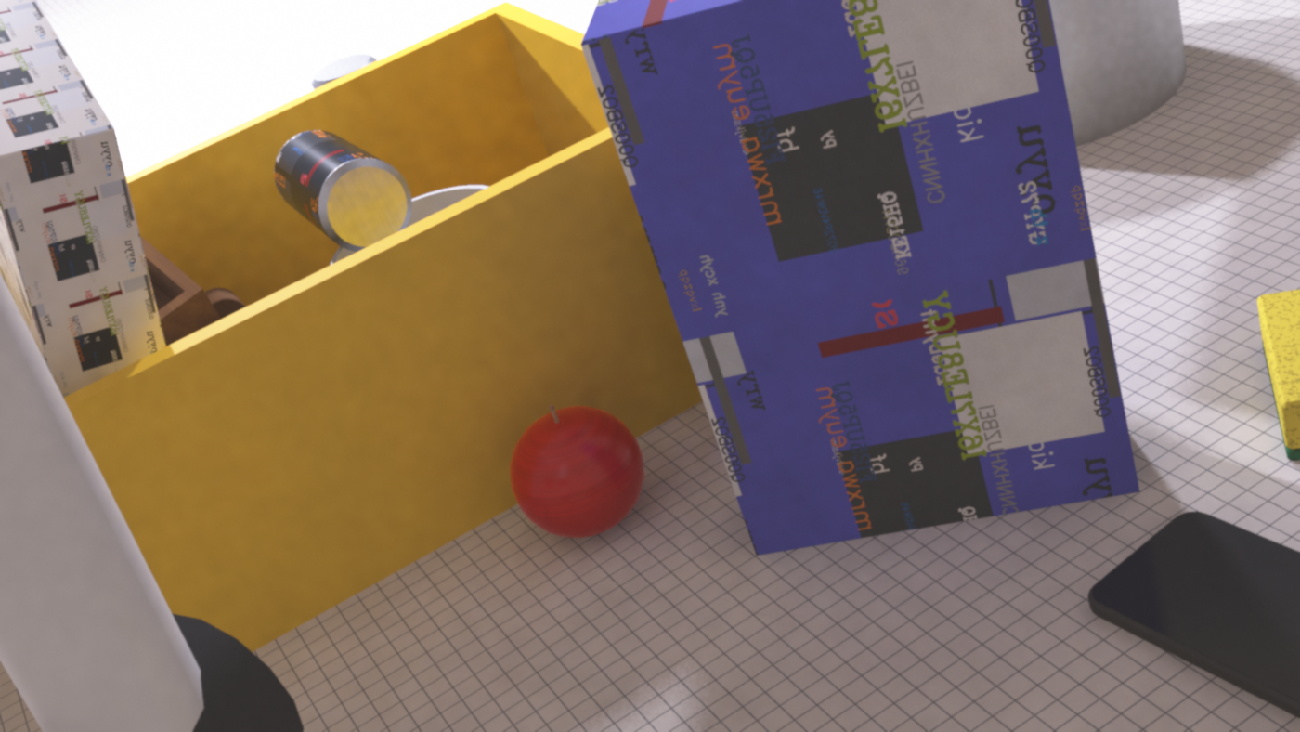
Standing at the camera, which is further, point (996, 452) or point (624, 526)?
point (624, 526)

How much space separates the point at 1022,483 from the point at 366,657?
0.337 metres

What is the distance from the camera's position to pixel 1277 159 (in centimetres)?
95.3

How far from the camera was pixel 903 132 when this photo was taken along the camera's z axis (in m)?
0.656

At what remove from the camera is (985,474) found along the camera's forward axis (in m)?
0.743

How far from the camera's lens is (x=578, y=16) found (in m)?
1.589

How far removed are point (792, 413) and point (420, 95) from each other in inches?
18.05

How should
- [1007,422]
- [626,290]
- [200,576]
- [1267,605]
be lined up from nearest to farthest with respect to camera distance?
[1267,605] < [1007,422] < [200,576] < [626,290]

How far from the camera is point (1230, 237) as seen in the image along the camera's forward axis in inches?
35.33

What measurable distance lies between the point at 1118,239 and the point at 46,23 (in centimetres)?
60.0

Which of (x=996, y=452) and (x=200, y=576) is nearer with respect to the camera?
(x=996, y=452)

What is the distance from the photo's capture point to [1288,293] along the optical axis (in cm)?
78.0

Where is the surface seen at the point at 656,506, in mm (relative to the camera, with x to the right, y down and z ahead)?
(4, 74, 846)

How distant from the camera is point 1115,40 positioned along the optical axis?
1012 millimetres

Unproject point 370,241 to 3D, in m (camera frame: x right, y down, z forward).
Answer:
(-0.156, -0.069, 0.896)

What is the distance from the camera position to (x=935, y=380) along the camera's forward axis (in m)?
0.719

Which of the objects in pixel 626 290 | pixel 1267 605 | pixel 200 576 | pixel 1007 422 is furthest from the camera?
pixel 626 290

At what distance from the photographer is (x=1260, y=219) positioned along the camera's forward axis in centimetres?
90.3

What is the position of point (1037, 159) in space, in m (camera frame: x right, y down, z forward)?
(0.158, -0.084, 0.656)

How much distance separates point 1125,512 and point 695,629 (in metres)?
0.205

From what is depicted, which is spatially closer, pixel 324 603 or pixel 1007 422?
pixel 1007 422

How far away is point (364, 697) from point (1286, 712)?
1.383 ft

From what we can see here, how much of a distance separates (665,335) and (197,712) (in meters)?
0.432
